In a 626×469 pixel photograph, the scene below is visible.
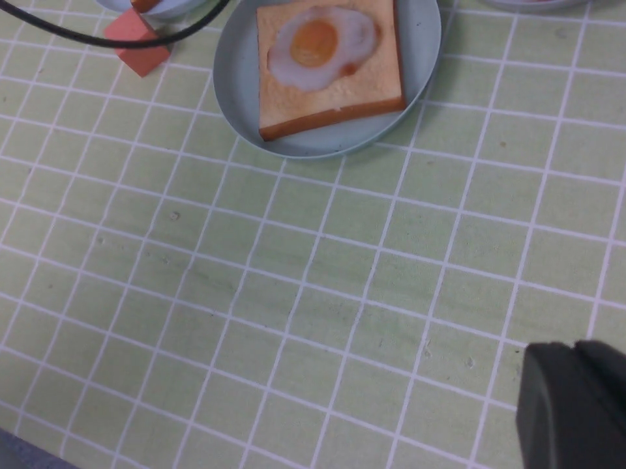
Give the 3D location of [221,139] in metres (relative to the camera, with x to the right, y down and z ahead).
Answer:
(-0.076, -0.079, 0.494)

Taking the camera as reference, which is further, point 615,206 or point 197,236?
point 197,236

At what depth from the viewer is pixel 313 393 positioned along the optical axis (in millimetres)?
403

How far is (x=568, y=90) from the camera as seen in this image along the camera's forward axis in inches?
16.25

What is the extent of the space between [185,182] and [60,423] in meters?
0.210

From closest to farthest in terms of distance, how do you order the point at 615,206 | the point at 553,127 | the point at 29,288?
the point at 615,206 → the point at 553,127 → the point at 29,288

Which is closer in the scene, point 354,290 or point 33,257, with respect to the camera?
point 354,290

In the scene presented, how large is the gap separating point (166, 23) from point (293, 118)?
7.28 inches

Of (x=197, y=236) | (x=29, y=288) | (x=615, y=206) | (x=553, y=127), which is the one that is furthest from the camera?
(x=29, y=288)

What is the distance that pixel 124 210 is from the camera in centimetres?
50.3

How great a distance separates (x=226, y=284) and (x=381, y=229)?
0.125 meters

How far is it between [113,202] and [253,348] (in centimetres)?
18.6

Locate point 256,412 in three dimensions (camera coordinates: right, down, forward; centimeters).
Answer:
(-3.9, 12.4, 41.2)

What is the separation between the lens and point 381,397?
388 millimetres

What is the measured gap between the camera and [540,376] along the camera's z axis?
0.096m

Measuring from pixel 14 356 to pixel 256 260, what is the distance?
22.1cm

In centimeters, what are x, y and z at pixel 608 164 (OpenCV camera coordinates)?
(19.5, -4.6, 38.8)

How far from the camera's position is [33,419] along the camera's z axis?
0.468 meters

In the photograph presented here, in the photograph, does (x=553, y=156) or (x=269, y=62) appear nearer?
(x=553, y=156)

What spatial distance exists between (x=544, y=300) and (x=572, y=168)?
9.3 centimetres

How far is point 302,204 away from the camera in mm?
451

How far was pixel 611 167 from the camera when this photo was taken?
0.387m

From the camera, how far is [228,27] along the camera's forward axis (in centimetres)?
50.5
